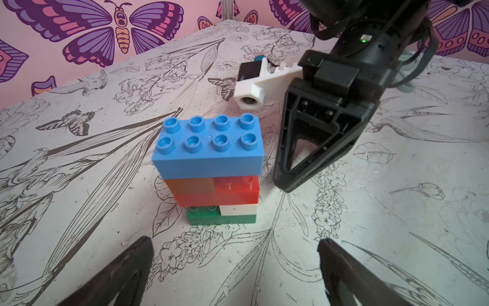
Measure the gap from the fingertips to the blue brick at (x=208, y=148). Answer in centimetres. Approximately 5.4 centimetres.
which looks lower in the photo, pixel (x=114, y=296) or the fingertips In the photo, pixel (x=114, y=296) appears lower than the fingertips.
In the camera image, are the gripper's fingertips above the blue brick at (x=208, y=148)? No.
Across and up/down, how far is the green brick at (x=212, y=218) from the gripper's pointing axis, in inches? Shift 0.9 inches left and 1.3 inches down.
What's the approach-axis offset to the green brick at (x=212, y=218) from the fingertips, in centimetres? The green brick at (x=212, y=218): 4.9 centimetres.
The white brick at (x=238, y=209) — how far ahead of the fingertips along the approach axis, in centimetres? About 4.3 centimetres along the axis.
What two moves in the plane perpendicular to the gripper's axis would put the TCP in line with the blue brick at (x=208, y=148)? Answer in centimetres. It's 1.6 centimetres left and 4.6 centimetres up.
